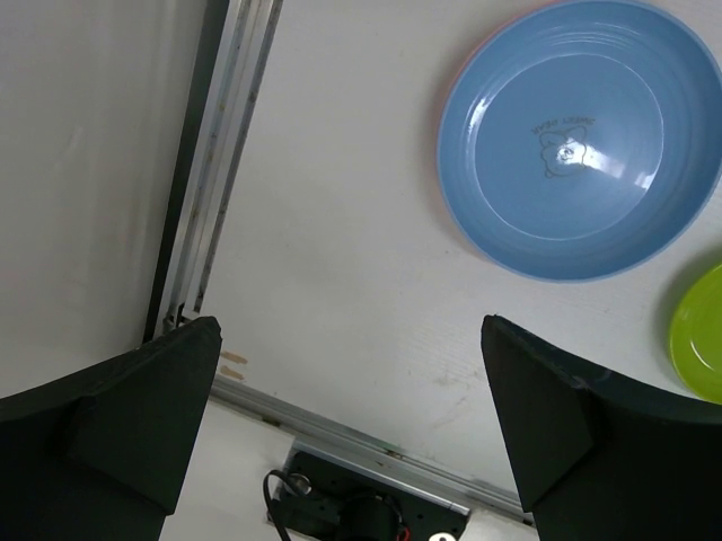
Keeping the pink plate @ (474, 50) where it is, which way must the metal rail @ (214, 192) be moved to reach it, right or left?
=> right
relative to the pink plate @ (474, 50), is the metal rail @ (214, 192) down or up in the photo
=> down
